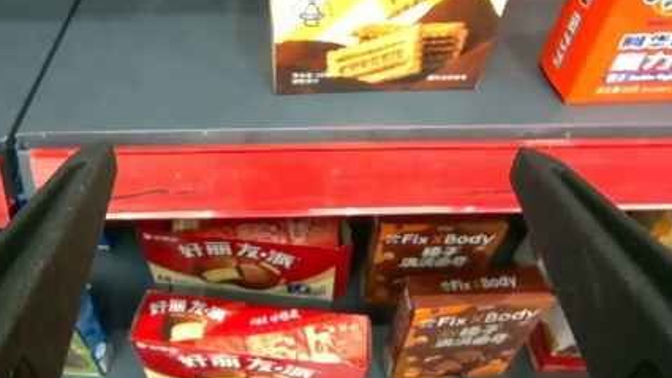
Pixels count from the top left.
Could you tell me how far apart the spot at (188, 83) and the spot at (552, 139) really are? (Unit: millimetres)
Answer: They're about 211 millimetres apart.
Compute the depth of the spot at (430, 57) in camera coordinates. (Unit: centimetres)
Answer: 29.8 centimetres from the camera.
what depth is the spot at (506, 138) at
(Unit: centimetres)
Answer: The depth is 29.9 centimetres.
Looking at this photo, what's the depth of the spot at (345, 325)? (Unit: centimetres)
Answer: That's 52.0 centimetres.
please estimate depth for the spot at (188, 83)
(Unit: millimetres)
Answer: That's 302 millimetres.
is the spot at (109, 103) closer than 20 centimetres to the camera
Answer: No.
